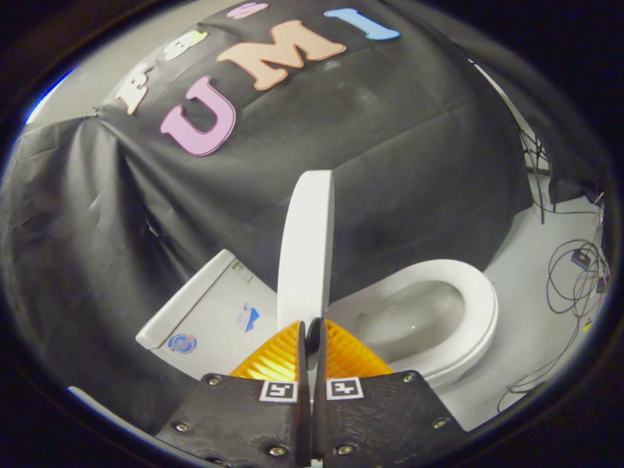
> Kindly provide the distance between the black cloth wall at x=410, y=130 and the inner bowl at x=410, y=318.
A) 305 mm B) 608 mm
B
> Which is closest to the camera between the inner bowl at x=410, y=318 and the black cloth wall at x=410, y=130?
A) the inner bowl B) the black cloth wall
A
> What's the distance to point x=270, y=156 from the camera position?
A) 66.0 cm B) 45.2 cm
A
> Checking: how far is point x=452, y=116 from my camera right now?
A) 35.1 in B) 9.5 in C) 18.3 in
C
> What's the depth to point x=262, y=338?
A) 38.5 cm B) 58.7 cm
A
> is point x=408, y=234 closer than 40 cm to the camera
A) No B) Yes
A
